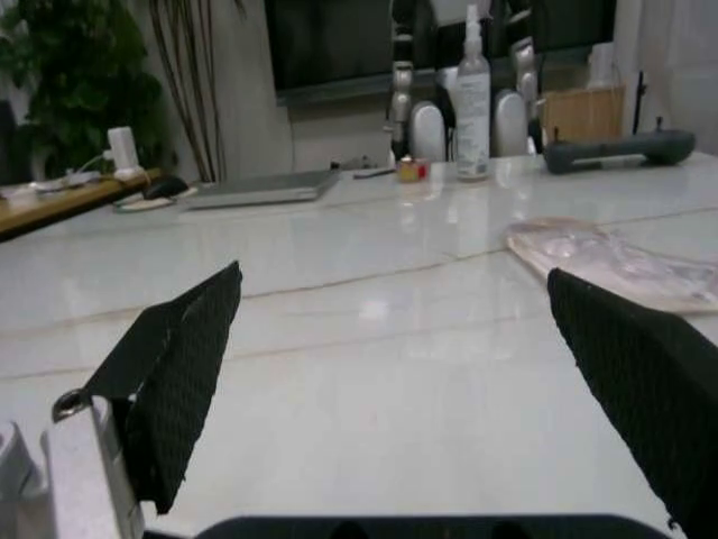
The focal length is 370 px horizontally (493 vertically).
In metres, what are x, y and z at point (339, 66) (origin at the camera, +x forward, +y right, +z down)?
(2.215, -0.102, -0.944)

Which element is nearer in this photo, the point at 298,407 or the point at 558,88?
the point at 298,407

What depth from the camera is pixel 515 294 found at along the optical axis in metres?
0.313

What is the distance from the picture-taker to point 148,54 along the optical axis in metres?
2.481

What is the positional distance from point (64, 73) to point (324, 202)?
2.474 metres

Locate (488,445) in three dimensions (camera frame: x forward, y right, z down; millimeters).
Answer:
(194, 71, 69)

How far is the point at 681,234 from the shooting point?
14.37 inches

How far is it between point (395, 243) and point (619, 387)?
0.358 m

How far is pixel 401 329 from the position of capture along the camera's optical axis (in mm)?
293

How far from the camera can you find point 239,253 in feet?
1.603

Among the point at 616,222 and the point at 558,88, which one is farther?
the point at 558,88

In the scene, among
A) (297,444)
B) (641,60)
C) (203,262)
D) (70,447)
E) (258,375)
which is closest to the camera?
(70,447)

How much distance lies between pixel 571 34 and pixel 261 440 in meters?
2.283

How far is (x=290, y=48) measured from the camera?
224.9 cm

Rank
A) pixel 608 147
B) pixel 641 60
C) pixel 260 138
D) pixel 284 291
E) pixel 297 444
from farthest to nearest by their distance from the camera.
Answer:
pixel 260 138 > pixel 641 60 > pixel 608 147 > pixel 284 291 > pixel 297 444

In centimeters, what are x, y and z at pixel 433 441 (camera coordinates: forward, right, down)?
(20.0, 4.3, 7.0)

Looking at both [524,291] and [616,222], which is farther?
[616,222]

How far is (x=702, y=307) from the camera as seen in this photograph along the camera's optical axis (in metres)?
0.258

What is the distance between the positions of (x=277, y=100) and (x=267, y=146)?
1.040ft

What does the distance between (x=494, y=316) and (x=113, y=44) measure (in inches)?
109.20

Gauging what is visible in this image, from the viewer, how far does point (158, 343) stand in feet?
0.267

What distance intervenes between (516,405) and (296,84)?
2.347 m

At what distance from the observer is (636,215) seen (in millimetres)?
422
